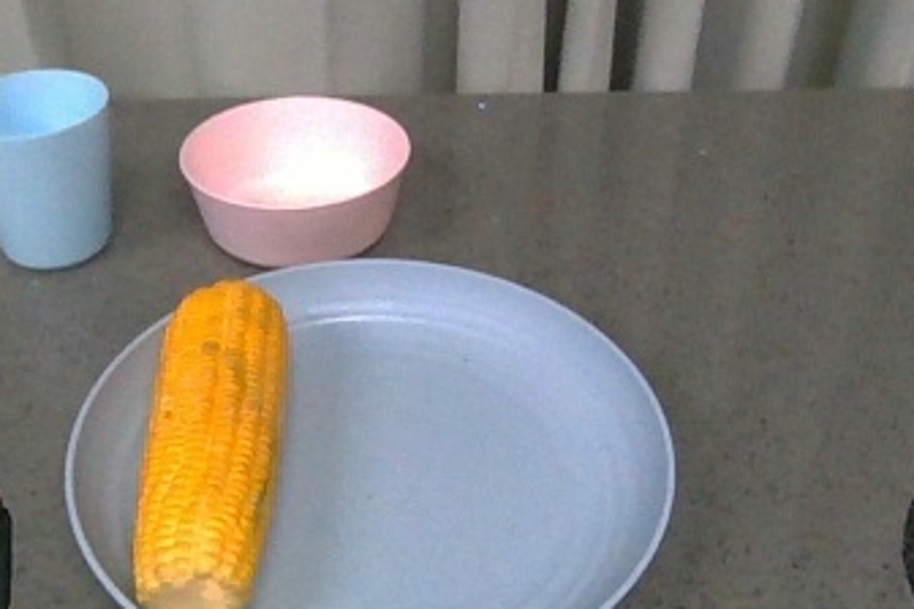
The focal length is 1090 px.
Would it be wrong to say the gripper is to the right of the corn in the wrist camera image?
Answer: no
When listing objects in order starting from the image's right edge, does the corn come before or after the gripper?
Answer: after
